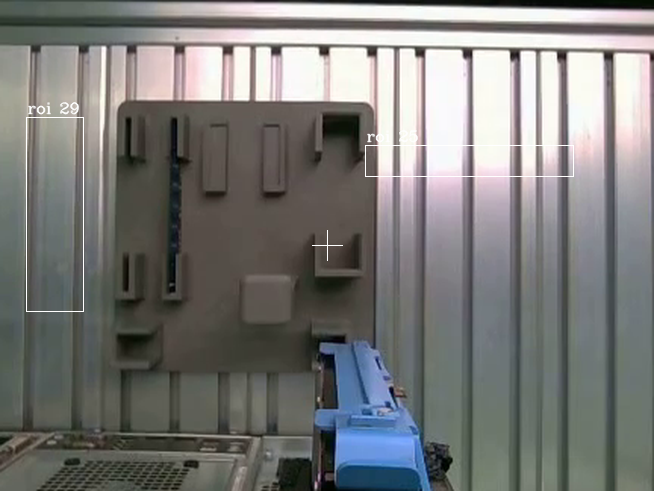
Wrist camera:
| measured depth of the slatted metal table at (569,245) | 0.49 metres |
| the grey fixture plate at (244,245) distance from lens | 0.48 metres |
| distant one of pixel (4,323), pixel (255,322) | Pixel (4,323) |
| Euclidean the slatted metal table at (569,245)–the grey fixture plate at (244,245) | 0.27 metres |
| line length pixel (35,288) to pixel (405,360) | 0.30 metres |
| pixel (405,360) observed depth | 0.49 metres |
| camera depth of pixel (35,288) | 0.48 metres |
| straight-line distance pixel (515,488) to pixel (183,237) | 0.34 metres |
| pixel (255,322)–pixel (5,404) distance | 0.27 metres |
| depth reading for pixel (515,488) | 0.49 metres |
